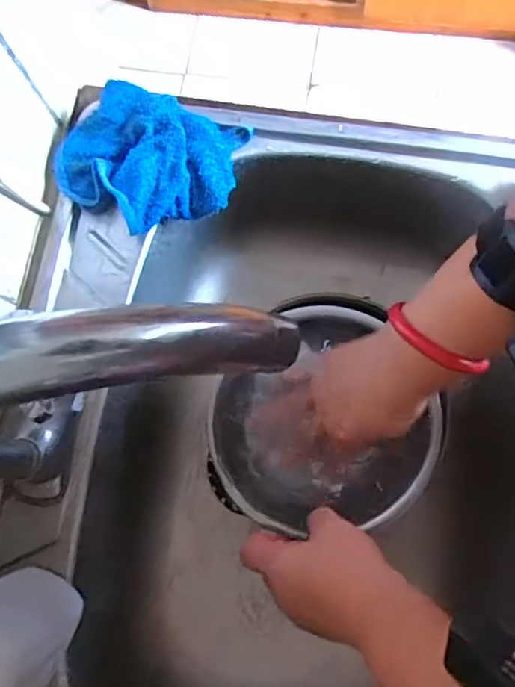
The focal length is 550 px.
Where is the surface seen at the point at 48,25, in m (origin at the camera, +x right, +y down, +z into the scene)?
(-0.429, -0.656, 1.117)

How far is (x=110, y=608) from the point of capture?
0.479m

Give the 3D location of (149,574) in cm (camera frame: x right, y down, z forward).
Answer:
(-9.6, 20.8, 50.6)

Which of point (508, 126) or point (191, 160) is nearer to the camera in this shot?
point (191, 160)

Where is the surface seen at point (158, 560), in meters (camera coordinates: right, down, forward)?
(-0.090, 0.199, 0.515)

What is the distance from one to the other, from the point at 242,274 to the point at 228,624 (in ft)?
1.057

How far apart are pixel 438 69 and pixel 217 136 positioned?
107.7cm

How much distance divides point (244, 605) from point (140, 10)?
1.257 meters

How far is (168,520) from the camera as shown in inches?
20.98

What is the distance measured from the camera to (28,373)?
147 mm

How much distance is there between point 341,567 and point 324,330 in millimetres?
181

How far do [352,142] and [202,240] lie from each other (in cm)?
17.2

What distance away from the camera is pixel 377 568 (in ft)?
1.130

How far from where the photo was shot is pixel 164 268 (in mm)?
533

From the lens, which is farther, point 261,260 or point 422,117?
point 422,117

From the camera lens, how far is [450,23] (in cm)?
118.5

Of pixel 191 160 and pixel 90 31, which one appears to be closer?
pixel 191 160

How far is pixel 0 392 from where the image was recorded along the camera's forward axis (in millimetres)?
145

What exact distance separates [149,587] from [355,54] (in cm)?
124.7

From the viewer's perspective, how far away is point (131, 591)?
49.3cm

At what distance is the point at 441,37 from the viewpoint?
1.223m

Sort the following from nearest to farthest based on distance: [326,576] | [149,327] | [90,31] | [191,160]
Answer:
[149,327], [326,576], [191,160], [90,31]

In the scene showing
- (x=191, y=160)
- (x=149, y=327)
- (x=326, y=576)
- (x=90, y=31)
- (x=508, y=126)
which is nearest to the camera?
(x=149, y=327)
